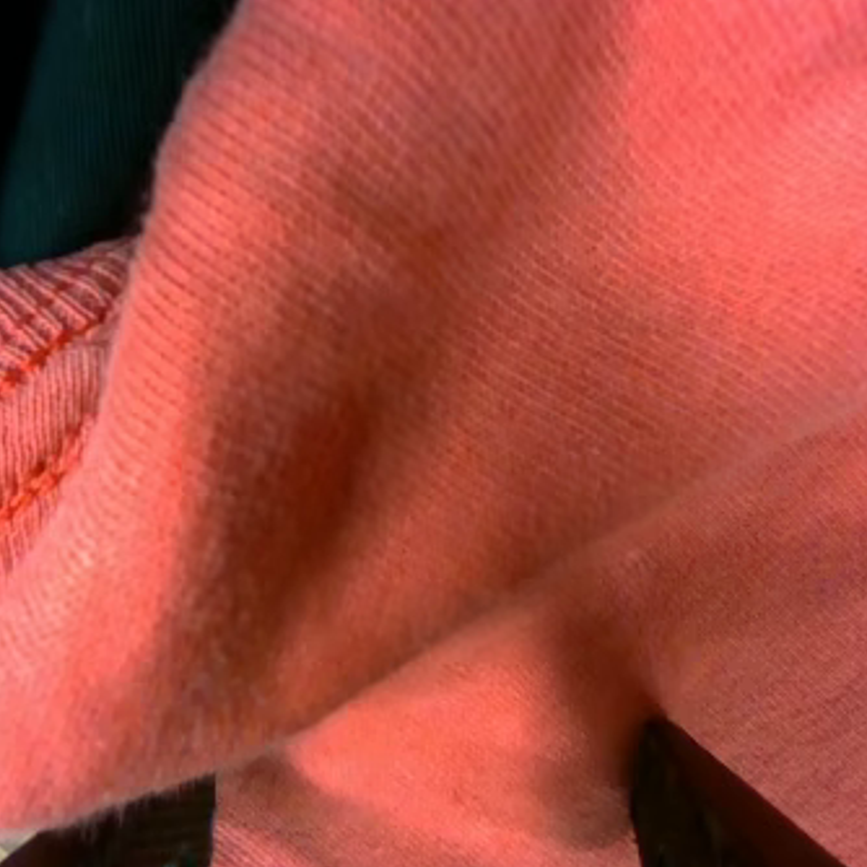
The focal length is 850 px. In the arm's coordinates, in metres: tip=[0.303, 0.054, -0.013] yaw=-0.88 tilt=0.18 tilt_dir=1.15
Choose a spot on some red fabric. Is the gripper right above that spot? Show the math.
Red fabric: pixel (642, 375)
Spot straight below the gripper: (424, 763)
Error right in the image ≈ 0.018 m
Error up in the image ≈ 0.047 m
Image right, in the arm's axes = (cos(yaw), sin(yaw)) = (cos(-0.88), sin(-0.88)) = (0.637, -0.771)
Image up, in the arm's axes = (-sin(yaw), cos(yaw)) = (0.771, 0.637)
Move = error right * image right + error up * image up = 0.018 * (0.637, -0.771) + 0.047 * (0.771, 0.637) = (0.048, 0.016) m
Goal = tip + move = (0.303, 0.054) + (0.048, 0.016) = (0.351, 0.070) m
Length of the move = sqrt(0.048^2 + 0.016^2) = 0.051 m
Lined up (within 0.02 m)? 0.051 >= 0.02, so no
